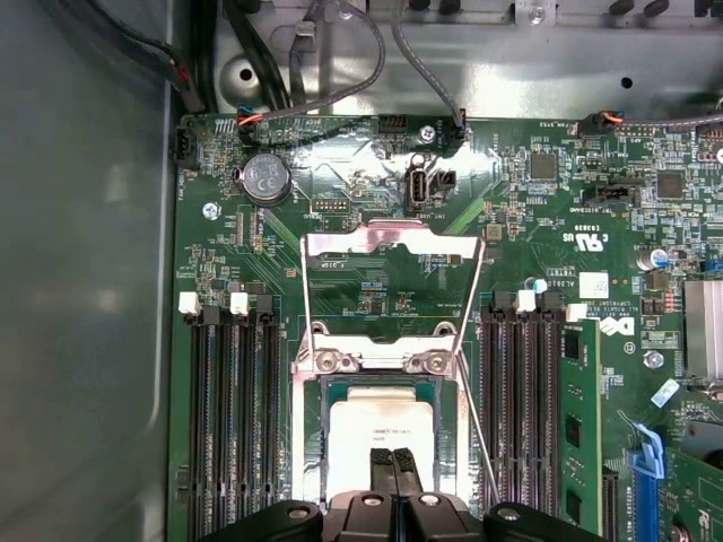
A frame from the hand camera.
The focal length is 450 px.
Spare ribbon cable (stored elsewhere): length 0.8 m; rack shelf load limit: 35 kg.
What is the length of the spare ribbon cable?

The spare ribbon cable is 0.8 m long.

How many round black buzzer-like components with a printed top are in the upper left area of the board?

One

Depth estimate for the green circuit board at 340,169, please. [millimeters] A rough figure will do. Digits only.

198

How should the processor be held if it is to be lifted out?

Gently, by its edges

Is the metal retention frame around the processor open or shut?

Open

